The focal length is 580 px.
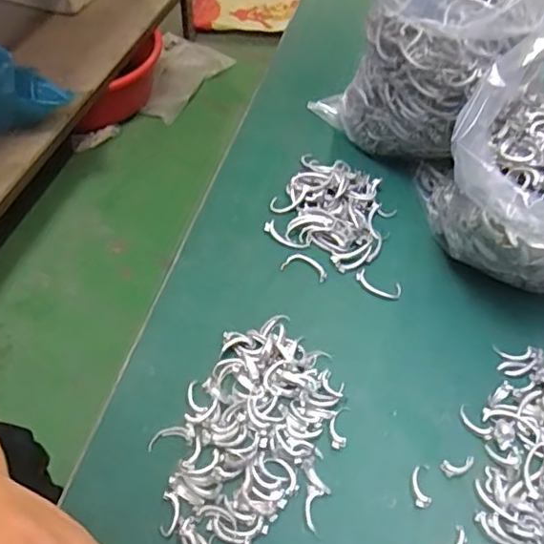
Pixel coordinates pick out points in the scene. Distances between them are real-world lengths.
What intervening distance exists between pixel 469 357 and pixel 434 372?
26 mm

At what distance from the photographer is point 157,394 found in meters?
0.321

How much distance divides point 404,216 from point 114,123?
124.6 centimetres

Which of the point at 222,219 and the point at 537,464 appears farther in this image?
the point at 222,219

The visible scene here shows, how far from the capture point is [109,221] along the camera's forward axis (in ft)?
4.449

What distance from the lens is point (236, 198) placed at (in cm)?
41.7

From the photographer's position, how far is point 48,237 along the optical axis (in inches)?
51.58

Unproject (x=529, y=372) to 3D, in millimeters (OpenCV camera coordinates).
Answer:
(153, 60, 342)

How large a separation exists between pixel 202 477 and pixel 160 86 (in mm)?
1506

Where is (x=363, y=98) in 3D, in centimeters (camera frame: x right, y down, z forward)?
(6.8, -12.9, 42.6)

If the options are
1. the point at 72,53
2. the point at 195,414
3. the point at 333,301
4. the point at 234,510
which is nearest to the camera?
the point at 234,510

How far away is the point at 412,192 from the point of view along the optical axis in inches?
17.01

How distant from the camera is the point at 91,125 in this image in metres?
1.467

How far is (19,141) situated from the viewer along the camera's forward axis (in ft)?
3.987

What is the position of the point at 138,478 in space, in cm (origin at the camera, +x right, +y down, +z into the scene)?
(-6.5, 10.2, 29.2)

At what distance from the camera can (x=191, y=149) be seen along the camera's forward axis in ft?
4.930

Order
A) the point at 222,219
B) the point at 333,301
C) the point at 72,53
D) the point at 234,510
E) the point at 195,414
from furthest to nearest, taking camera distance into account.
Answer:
the point at 72,53, the point at 222,219, the point at 333,301, the point at 195,414, the point at 234,510

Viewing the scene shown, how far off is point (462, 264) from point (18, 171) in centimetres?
106.1

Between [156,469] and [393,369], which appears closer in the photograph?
[156,469]

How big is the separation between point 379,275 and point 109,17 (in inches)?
54.73

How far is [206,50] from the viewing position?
174.2 cm

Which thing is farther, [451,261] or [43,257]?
[43,257]

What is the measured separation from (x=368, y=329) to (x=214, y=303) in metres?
0.096
